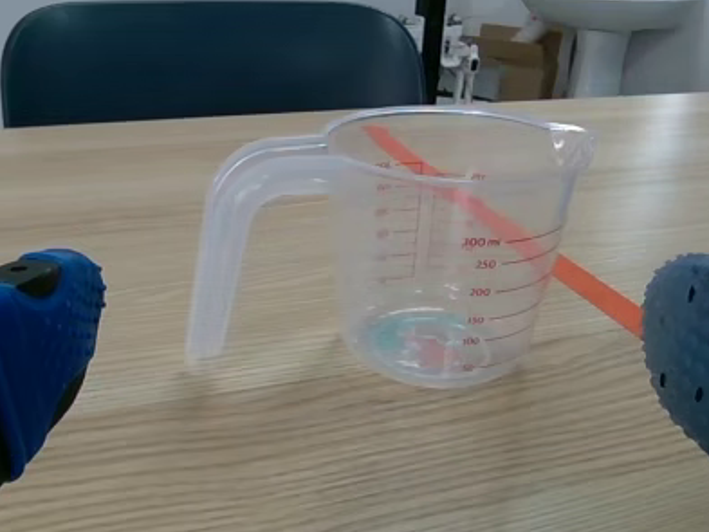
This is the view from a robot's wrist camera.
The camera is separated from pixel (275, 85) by 77.0 cm.
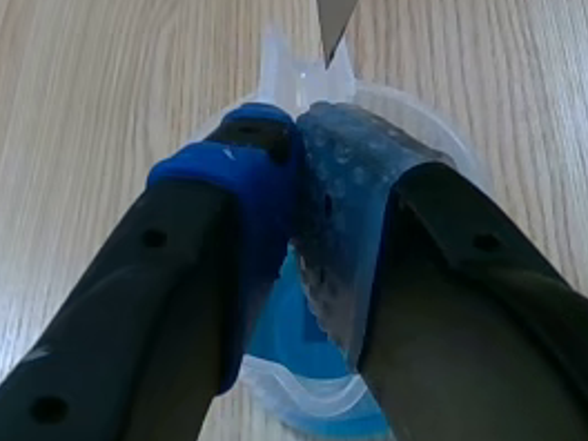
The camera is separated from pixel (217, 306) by 10.2 cm.
